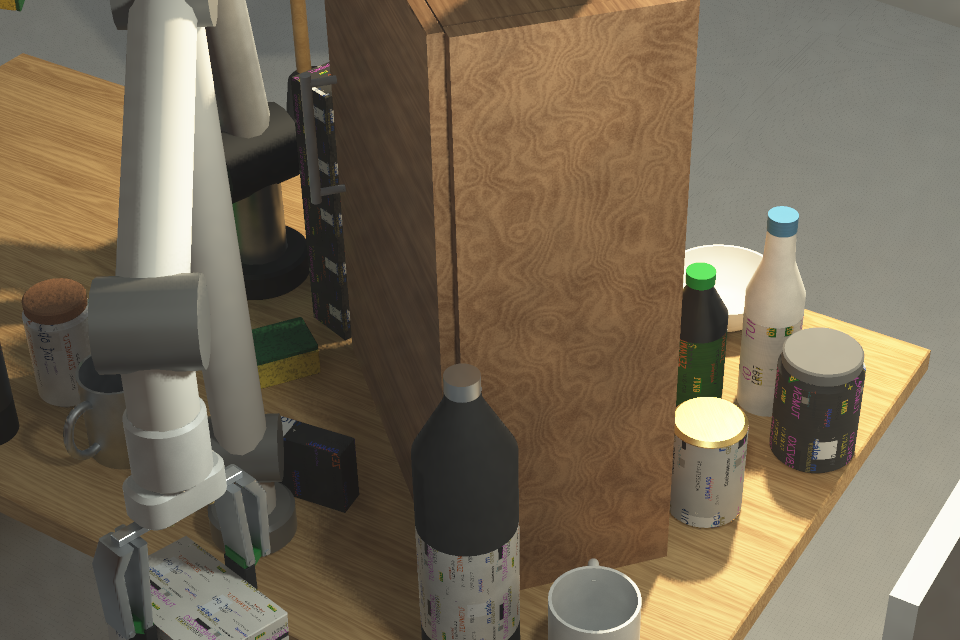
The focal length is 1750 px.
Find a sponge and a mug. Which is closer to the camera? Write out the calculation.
Sponge: pixel (285, 352), depth ≈ 186.0 cm
Mug: pixel (594, 605), depth ≈ 154.1 cm
Compare the depths: 154.1 < 186.0
Closer to the camera: mug
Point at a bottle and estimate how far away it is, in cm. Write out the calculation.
Pixel: (466, 516)
Endpoints: (414, 502), (518, 501)
Apparent span = √((518 − 414)² + (502 − 501)²) = 104 px
True span ≈ 8.5 cm
Distance from the camera = focal length × true span ÷ apparent span = 1750 × 8.5 ÷ 104 = 143.0 cm
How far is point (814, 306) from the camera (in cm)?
340.6
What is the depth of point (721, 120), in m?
3.982
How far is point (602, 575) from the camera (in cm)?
151.8
